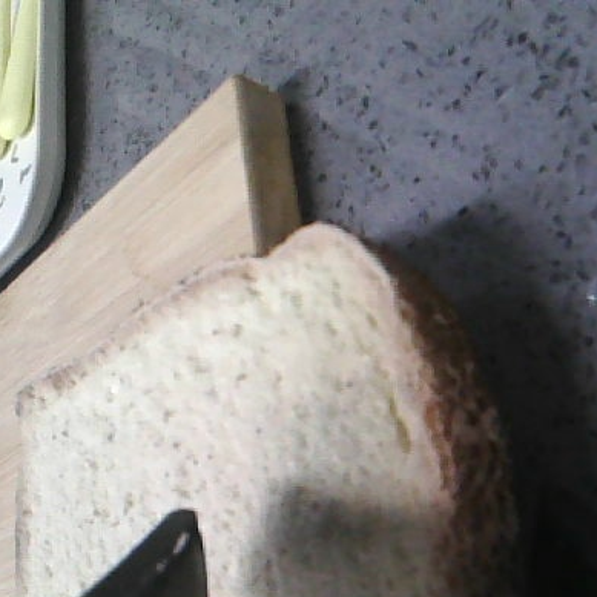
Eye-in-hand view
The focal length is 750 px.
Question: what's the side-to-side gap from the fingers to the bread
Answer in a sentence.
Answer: That's 1.5 centimeters left.

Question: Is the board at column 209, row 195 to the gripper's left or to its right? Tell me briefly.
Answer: Left, I think.

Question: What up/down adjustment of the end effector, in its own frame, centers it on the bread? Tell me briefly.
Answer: Estimate: 1.7 centimeters up.

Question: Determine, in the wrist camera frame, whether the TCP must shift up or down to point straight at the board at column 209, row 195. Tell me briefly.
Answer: Needs to go up.

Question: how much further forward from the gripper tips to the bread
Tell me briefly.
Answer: Estimated 2.2 centimeters.

